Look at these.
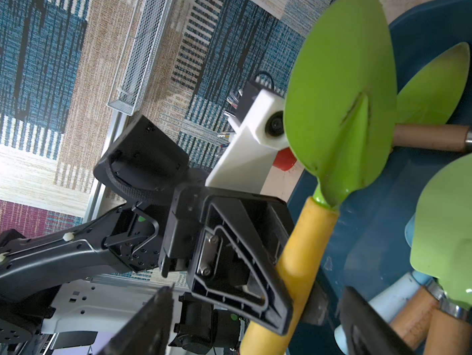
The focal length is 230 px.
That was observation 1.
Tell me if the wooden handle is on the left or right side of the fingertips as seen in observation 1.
right

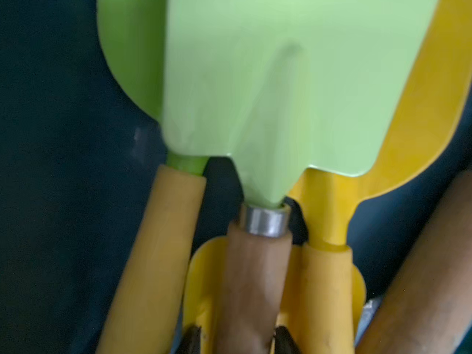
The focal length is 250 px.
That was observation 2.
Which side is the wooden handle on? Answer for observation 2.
right

